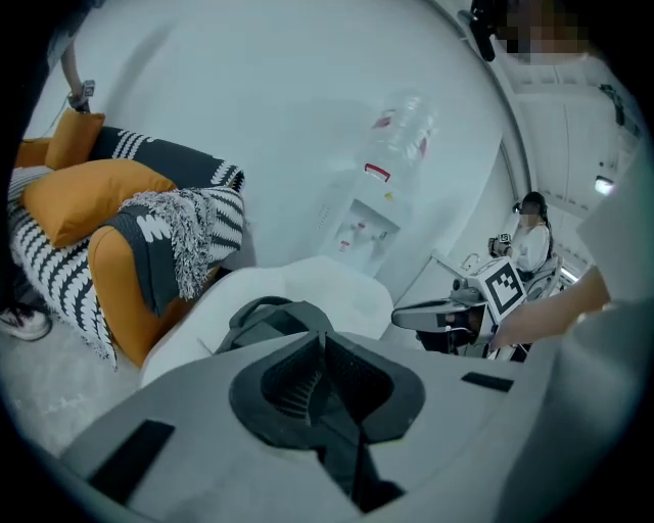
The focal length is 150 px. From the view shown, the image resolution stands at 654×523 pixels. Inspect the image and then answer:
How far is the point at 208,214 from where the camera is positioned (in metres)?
0.316

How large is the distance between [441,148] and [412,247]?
762mm

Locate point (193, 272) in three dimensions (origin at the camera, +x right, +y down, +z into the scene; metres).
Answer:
(-0.276, 0.031, 0.264)

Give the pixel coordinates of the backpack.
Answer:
(268, 319)

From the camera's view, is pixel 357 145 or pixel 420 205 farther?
pixel 420 205

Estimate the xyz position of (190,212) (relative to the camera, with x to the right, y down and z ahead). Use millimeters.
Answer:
(-277, -91, 250)

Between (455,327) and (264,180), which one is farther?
(264,180)

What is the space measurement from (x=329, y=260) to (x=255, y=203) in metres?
0.527

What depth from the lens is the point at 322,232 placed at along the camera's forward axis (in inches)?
24.05

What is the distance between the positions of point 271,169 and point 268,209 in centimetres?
20.9

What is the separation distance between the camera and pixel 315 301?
1.476 ft

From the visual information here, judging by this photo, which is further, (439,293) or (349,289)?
(439,293)

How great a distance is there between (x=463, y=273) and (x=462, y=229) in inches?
20.68

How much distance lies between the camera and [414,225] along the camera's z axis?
1.009 m

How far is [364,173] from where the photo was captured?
0.473m

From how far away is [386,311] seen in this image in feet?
1.915

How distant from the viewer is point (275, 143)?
2.072ft

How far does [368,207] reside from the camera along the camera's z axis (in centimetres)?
53.2
